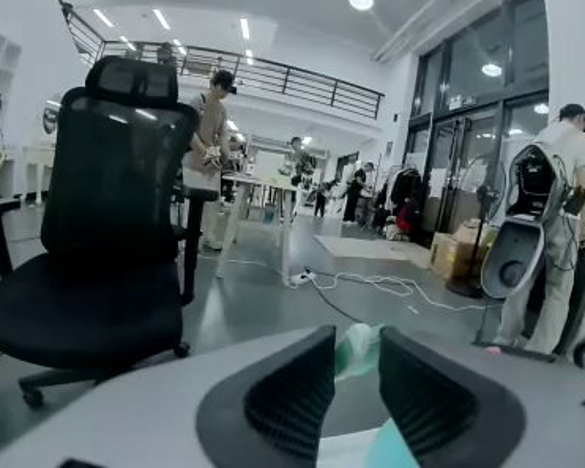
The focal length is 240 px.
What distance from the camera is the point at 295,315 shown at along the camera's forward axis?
147.5 cm

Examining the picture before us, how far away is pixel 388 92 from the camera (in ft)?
16.651

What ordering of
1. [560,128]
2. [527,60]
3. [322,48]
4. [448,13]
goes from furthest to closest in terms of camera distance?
[322,48], [448,13], [527,60], [560,128]

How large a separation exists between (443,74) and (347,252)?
4.110m

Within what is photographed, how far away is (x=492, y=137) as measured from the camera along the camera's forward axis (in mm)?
2467

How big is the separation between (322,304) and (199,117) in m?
1.346

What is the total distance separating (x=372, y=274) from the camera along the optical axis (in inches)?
90.66

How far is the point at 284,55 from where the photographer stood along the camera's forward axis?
5.012 metres

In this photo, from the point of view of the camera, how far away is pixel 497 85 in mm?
2304

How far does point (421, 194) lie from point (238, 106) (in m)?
4.470

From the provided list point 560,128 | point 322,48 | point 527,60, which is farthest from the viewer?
point 322,48

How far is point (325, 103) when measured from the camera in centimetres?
523.9

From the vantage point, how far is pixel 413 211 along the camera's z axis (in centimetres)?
392.6

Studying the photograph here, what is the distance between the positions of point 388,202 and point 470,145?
1.927 meters

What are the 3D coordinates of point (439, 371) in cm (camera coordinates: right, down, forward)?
(4.2, 4.4, 5.9)

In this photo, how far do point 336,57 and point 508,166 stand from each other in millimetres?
4973

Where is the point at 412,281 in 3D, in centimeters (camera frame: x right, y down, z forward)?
(121.3, 51.3, 222.7)

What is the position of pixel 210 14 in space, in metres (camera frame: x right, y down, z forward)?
(-2.407, -5.381, 4.702)

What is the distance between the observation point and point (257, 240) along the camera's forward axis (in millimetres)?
3019

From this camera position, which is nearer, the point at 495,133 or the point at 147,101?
the point at 147,101

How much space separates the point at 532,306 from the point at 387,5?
5928 mm

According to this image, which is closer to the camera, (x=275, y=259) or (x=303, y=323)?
(x=303, y=323)

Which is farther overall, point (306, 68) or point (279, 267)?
point (306, 68)
